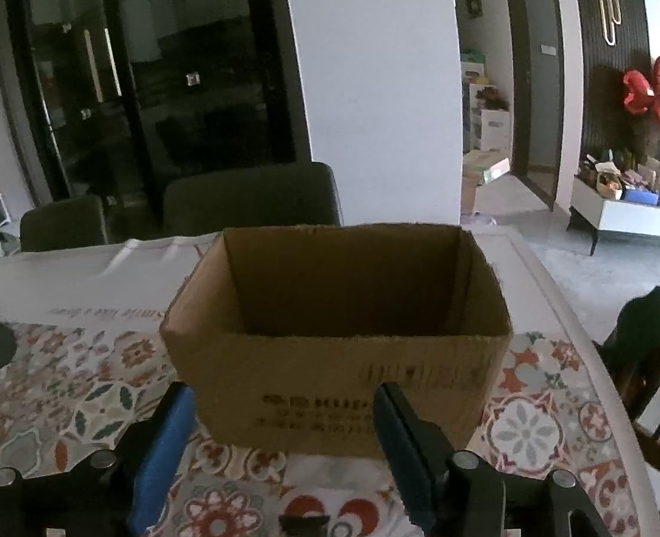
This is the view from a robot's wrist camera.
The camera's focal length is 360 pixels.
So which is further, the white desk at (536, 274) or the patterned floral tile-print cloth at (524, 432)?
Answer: white desk
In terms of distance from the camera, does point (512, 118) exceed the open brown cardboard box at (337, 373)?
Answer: Yes.
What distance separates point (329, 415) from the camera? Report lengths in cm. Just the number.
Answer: 24.4
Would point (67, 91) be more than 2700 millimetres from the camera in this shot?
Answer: No.
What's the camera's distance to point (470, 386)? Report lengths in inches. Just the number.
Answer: 8.3
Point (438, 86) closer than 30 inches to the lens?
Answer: No.
